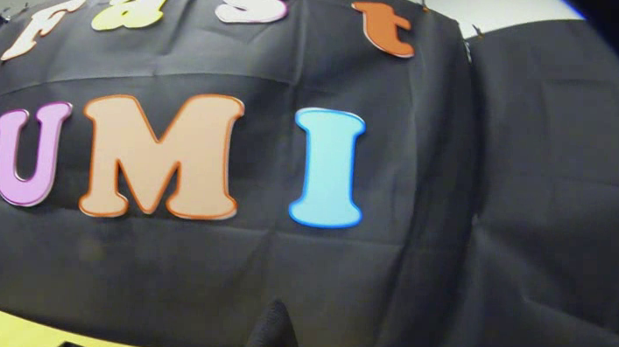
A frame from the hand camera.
> Tell me the distance from the camera to point (380, 264).
~62.9 cm
> Tell me the distance from the camera to point (444, 97).
~76.3 cm
> dist point (320, 227) to point (94, 74)?
~69.5 cm
> How far away does point (94, 74) sit from the point where this was shot?
~53.7 cm
> Estimate depth: point (95, 202).
~48.8 cm
> Estimate the true distance between point (136, 100) and point (95, 202).
~27.0 cm
